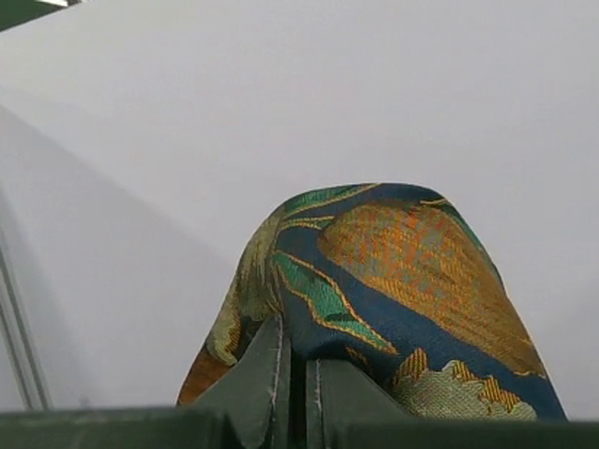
(1) How far off is pixel column 247, row 430 from whoever took this picture? Round it.
Solution: Roughly 7 centimetres
(2) Nearer to camera: pixel column 266, row 105, or pixel column 351, row 250?
Solution: Pixel column 351, row 250
(3) What's the camera's distance to pixel column 460, row 73? Round it.
Solution: Roughly 56 centimetres
(4) Along the viewing direction, how far away is pixel column 330, row 414? Round it.
Solution: Roughly 8 centimetres
(5) So how far away from us is pixel column 240, row 37 in this picture? Round it.
Solution: Roughly 67 centimetres
